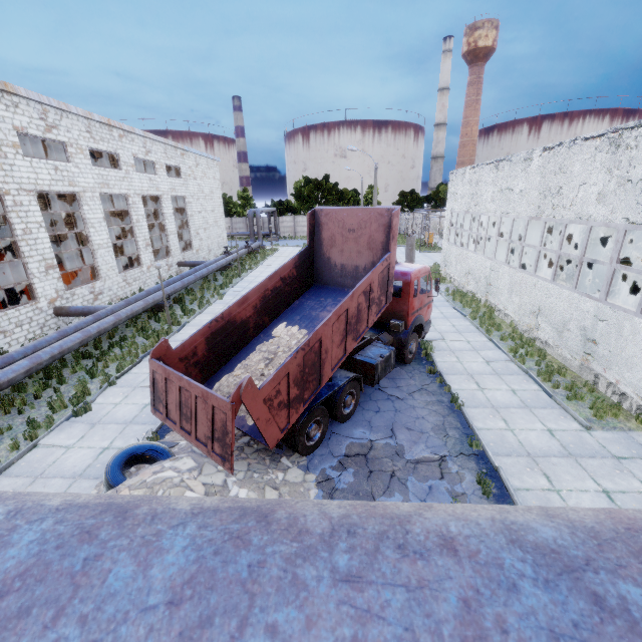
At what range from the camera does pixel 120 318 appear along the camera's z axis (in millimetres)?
15328

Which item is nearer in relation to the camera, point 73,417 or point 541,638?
point 541,638

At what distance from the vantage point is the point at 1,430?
9.20 metres

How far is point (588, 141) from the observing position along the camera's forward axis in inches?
433

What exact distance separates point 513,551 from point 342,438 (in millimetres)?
8484

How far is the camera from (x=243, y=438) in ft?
28.7

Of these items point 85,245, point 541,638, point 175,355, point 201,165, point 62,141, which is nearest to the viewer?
point 541,638

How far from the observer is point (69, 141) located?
1778 cm

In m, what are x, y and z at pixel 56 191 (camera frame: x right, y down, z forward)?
(-13.96, -6.86, 16.95)

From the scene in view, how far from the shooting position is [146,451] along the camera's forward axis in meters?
7.56

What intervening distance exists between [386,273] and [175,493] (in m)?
7.20

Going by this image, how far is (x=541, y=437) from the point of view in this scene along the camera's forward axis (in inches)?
337

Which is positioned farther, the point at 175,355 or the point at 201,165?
the point at 201,165

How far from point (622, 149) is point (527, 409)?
27.4 ft

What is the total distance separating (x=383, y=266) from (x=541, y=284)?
901cm

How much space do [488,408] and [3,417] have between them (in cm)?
1501

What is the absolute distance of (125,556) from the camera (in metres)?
0.65

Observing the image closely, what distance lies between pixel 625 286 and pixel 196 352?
74.5ft

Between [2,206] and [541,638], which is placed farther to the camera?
[2,206]

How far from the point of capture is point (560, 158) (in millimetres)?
12406

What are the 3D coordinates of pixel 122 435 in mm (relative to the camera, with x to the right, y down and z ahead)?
(-5603, 3248, 9078)

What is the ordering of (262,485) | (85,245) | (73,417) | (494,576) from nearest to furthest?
(494,576) → (262,485) → (73,417) → (85,245)

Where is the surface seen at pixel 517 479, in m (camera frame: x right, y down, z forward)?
(4.47, 3.63, 7.32)
